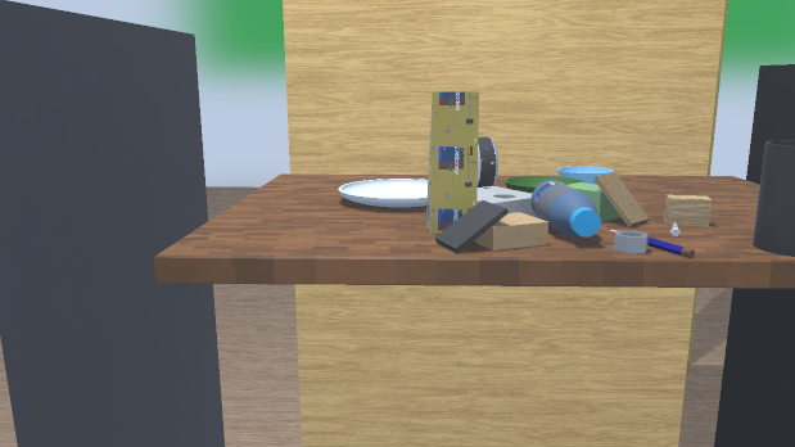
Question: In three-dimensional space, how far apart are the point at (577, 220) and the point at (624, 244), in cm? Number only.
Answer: 5.5

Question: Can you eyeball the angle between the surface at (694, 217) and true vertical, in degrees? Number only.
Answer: 0

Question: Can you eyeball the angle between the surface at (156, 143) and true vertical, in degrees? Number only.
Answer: 0

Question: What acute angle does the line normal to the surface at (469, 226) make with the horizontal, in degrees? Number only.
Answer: 57

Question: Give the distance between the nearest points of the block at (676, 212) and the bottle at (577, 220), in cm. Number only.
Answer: 11.1

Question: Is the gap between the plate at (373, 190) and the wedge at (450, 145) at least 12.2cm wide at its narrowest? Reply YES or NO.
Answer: NO

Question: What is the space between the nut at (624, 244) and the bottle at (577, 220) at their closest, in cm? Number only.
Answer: 1.7

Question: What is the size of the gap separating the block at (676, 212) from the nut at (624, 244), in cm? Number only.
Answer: 12.7

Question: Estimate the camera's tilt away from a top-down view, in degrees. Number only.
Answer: 78

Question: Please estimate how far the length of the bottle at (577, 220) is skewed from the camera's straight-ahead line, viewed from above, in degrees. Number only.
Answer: 3

